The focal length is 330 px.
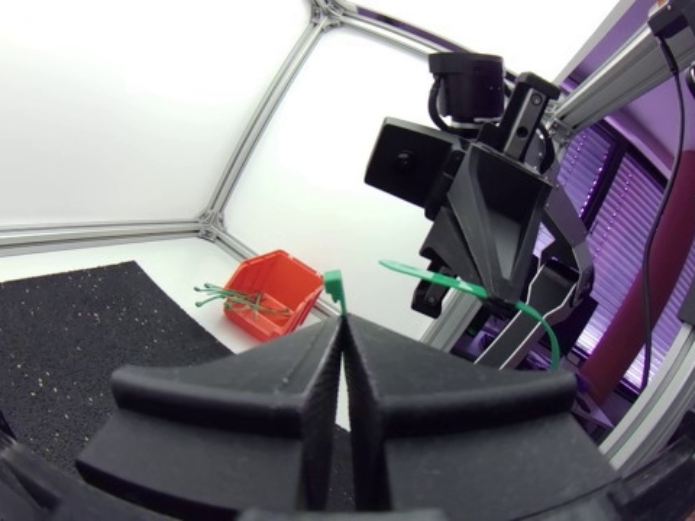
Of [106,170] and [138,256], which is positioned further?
[138,256]

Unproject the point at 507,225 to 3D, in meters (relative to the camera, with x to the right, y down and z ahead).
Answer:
(0.075, -0.016, 0.140)

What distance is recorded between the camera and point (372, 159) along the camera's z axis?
194 millimetres

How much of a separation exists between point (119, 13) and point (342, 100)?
61.3 centimetres

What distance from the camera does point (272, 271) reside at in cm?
78.2

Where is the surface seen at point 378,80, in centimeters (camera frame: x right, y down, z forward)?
(8.5, -48.1, 78.3)

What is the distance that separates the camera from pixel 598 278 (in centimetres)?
213.7

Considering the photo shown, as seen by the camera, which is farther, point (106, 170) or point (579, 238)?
point (106, 170)

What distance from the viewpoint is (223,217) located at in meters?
0.933

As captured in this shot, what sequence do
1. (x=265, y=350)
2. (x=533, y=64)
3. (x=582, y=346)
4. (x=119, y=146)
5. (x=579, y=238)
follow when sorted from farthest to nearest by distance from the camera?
(x=582, y=346) → (x=533, y=64) → (x=119, y=146) → (x=579, y=238) → (x=265, y=350)

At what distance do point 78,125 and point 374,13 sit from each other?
0.806 metres

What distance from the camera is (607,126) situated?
1.879 m

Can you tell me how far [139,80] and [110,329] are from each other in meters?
0.446

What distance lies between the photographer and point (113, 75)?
1.303 ft

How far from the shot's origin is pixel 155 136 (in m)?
0.585

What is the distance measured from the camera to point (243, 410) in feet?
0.124

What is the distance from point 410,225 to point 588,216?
2.114 meters

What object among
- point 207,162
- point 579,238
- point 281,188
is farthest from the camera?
point 281,188

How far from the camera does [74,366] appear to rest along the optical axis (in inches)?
11.33

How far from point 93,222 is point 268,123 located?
1.821 feet

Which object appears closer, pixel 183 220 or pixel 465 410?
pixel 465 410

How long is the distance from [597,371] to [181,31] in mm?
2643

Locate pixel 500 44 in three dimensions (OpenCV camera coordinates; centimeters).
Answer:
(33.9, -46.5, 54.6)
